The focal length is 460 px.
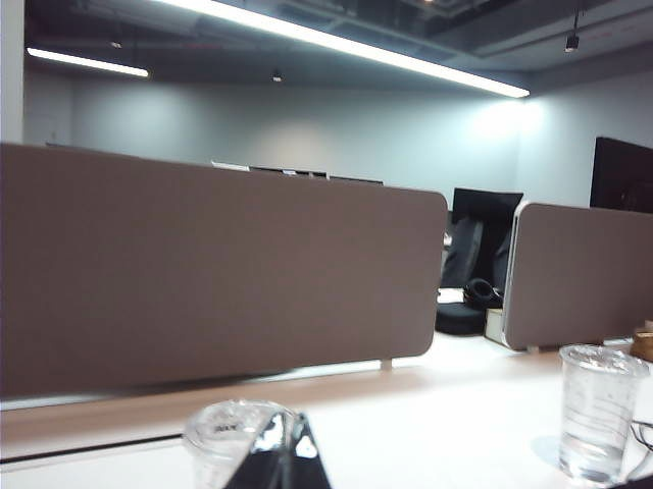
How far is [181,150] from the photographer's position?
15.096ft

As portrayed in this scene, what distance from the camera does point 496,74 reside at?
5.028m

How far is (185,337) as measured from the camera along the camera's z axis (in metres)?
0.701

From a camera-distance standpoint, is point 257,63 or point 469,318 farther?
point 257,63

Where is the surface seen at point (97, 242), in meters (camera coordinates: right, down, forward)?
(-0.318, -0.004, 0.623)

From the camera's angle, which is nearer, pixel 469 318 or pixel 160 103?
pixel 469 318

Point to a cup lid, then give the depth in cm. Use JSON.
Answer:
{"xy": [233, 425], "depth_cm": 37.5}

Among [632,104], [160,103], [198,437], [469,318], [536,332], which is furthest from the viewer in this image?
[160,103]

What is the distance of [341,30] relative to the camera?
4114mm

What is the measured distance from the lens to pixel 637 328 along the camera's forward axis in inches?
47.53

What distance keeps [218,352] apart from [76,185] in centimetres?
31.7

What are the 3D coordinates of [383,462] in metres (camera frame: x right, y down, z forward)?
(0.059, 0.265, 0.568)

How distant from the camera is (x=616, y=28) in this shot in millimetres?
3783

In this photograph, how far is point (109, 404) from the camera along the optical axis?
65.8 cm

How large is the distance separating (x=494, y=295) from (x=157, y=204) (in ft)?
3.050

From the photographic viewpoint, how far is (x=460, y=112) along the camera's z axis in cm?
501.4

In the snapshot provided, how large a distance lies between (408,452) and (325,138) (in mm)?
4449

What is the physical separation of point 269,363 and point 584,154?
14.596ft
